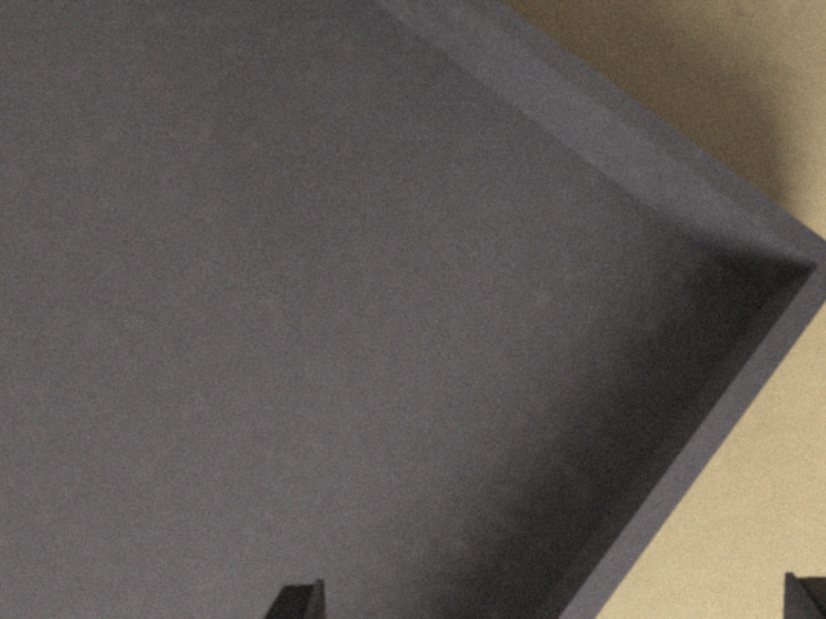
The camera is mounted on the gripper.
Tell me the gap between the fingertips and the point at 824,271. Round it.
7 centimeters
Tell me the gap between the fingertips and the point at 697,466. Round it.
4 centimeters
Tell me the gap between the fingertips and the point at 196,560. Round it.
7 centimeters
